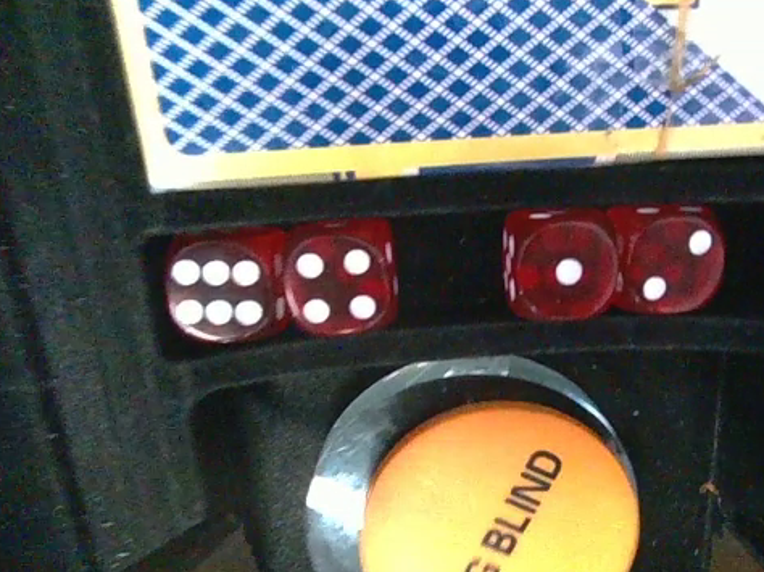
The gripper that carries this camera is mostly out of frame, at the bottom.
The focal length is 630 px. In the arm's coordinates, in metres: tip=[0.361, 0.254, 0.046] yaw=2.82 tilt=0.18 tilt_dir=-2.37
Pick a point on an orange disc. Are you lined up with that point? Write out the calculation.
Orange disc: pixel (498, 537)
Where the gripper would land: (475, 505)
Gap right in the picture ≈ 0.004 m
Gap up in the picture ≈ -0.007 m
Picture right, in the arm's axes = (cos(yaw), sin(yaw)) = (cos(2.82), sin(2.82)) = (-0.949, 0.316)
Picture up, in the arm's axes = (-sin(yaw), cos(yaw)) = (-0.316, -0.949)
Move = gap right × picture right + gap up × picture up = 0.004 × (-0.949, 0.316) + (-0.007) × (-0.316, -0.949) = (-0.002, 0.008) m
Target = tip + move = (0.361, 0.254) + (-0.002, 0.008) = (0.359, 0.262) m
Length of the move = √((-0.002)² + 0.008²) = 0.008 m
Lined up (within 0.02 m)? 0.008 < 0.02, so yes
